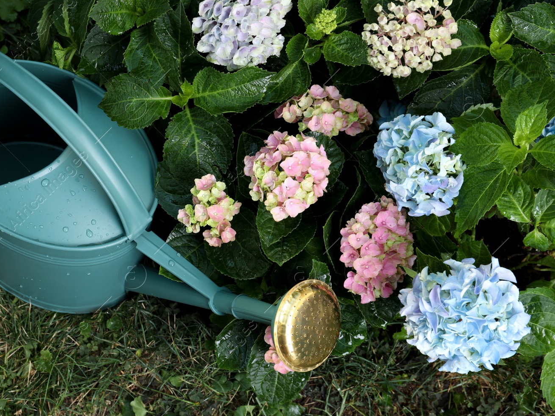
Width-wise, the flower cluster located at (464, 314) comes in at 5.1 in.
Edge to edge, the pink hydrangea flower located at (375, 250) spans 3.3 in.
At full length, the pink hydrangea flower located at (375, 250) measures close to 4.8 in.
